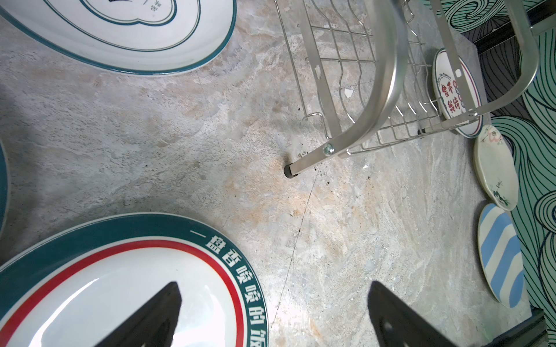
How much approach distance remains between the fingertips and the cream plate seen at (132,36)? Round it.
0.16 m

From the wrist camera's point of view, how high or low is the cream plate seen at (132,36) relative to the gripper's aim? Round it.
Up: 0.12 m

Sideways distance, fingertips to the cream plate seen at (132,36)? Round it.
Left: 0.13 m

